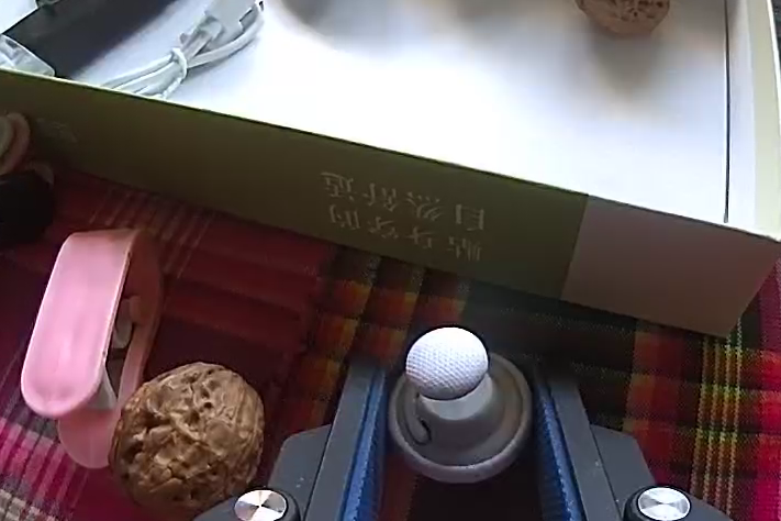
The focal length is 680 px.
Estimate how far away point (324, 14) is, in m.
0.20
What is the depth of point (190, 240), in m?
0.15
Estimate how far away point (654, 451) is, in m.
0.12
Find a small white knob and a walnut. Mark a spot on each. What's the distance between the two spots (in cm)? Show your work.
Small white knob: at (447, 361), depth ≈ 10.0 cm
Walnut: at (185, 450), depth ≈ 9.7 cm
Difference across the image ≈ 4.5 cm
Depth difference = 10.0 − 9.7 = 0.3 cm
Distance = √(difference across the image² + depth difference²) = √(4.5² + 0.3²) = 4.5 cm
